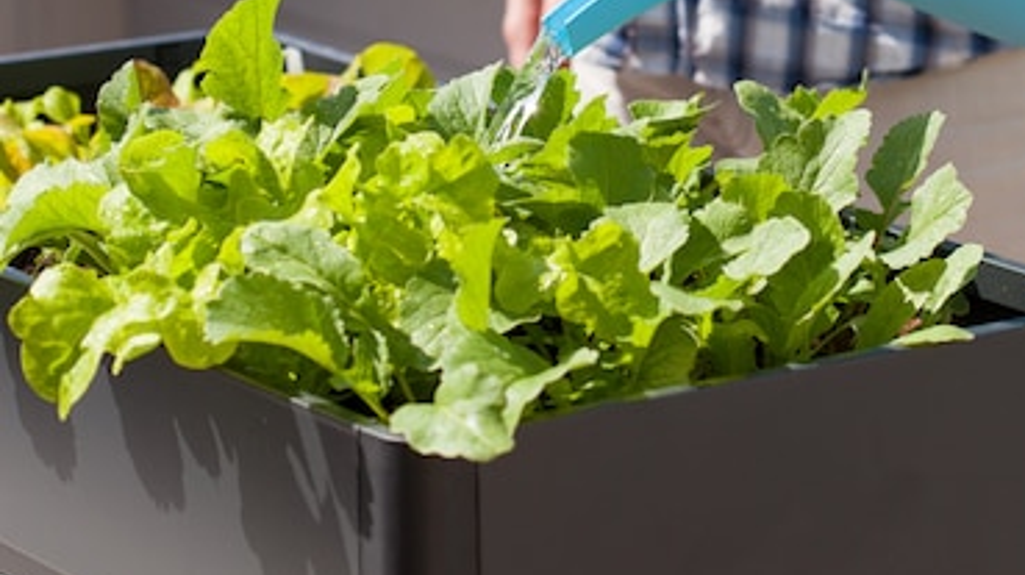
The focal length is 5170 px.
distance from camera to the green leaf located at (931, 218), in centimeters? About 230.2cm.
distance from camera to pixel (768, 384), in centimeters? About 219.7cm.
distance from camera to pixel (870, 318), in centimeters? About 226.5cm.
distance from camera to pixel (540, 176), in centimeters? About 231.3cm.
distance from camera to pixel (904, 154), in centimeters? About 236.2cm.
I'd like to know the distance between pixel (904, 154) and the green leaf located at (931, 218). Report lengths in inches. About 2.6in.
